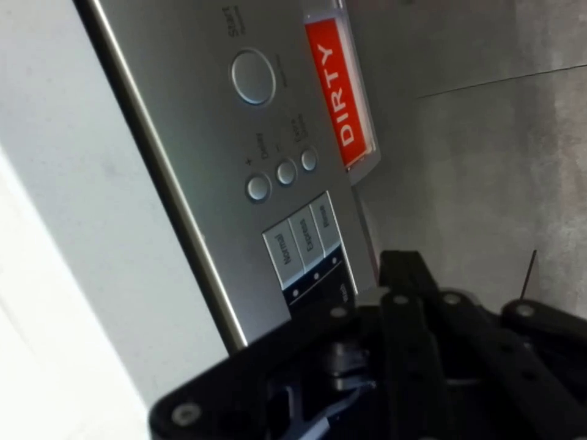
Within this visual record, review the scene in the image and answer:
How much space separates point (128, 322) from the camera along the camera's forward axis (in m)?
0.150

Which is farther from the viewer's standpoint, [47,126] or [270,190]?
[270,190]

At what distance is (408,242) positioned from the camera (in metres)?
1.045

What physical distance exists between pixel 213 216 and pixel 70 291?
55 mm

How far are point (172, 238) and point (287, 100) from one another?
7.9cm

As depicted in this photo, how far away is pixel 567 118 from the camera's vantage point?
2.567 feet

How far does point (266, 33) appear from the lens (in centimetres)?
18.7

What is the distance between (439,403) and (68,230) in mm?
112

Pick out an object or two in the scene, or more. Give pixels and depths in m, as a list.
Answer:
- red DIRTY sign (340, 92): 0.245 m
- large round Start button (253, 77): 0.183 m
- dark display (326, 284): 0.221 m

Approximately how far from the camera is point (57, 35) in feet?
0.438

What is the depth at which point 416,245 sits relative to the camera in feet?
3.415

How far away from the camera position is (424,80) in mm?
860

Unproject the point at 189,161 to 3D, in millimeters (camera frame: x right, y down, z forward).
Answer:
(-37, -21, 166)

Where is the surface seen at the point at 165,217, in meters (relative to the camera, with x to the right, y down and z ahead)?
(-0.045, -0.001, 0.161)

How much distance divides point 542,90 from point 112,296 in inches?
33.59

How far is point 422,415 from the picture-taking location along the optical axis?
7.5 cm

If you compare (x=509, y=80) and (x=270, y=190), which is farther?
(x=509, y=80)

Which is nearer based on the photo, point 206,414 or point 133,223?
point 206,414
